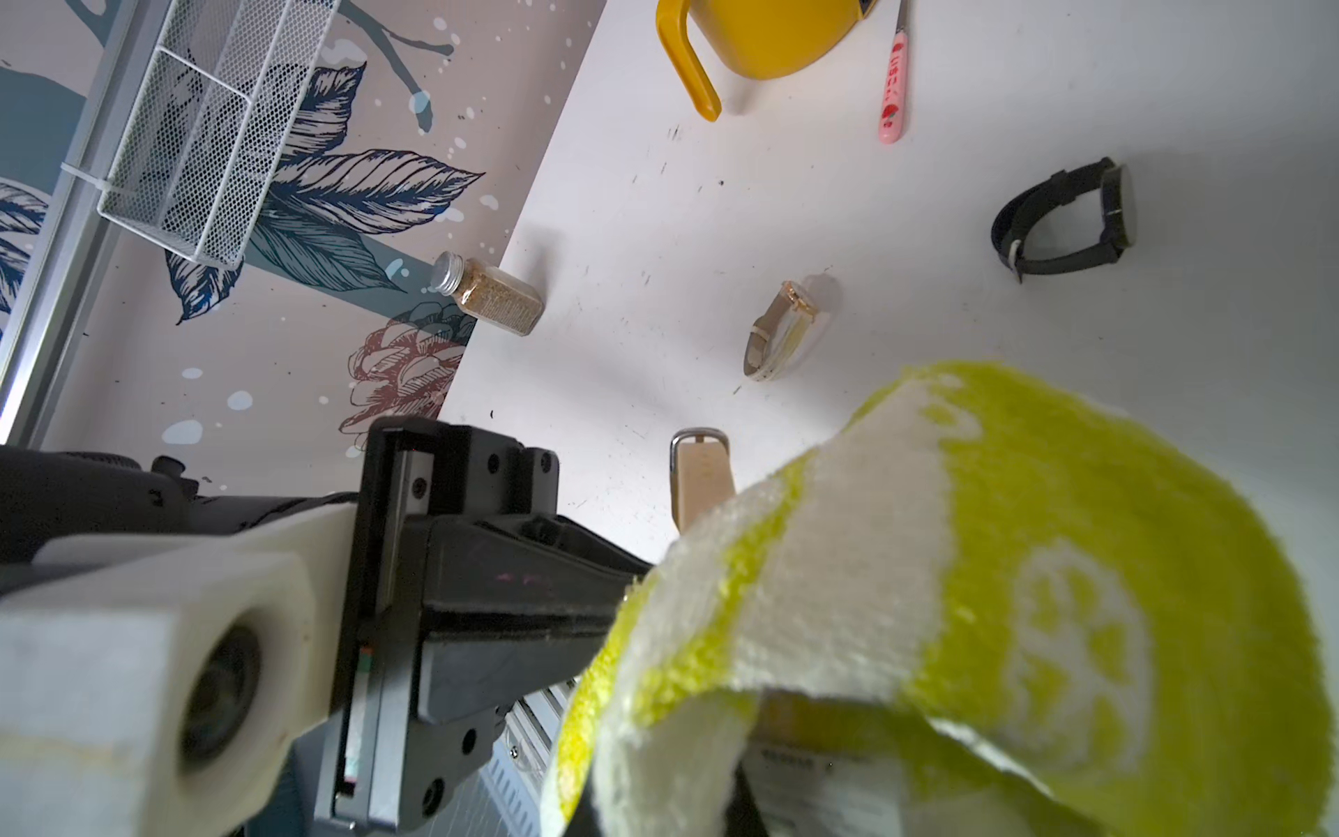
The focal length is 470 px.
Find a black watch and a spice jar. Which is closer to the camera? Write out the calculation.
Black watch: pixel (1065, 217), depth ≈ 27.8 cm
Spice jar: pixel (492, 293), depth ≈ 52.2 cm
Depths: 27.8 < 52.2
Answer: black watch
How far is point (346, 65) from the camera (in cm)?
52.9
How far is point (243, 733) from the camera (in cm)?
7.0
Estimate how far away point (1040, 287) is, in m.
0.279
